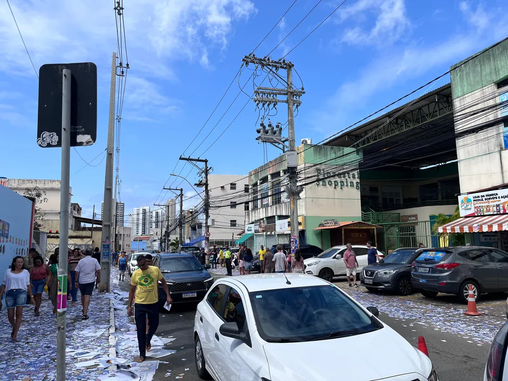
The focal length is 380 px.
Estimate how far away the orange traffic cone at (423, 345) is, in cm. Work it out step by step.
Edge pixels: (421, 335), (427, 356)
True size ≈ 25.7 cm
Apparent size = √((427 − 421)² + (356 − 335)²) = 22 px
Depth = focal length × true size / apparent size = 380 × 25.7 / 22 = 443.9 cm
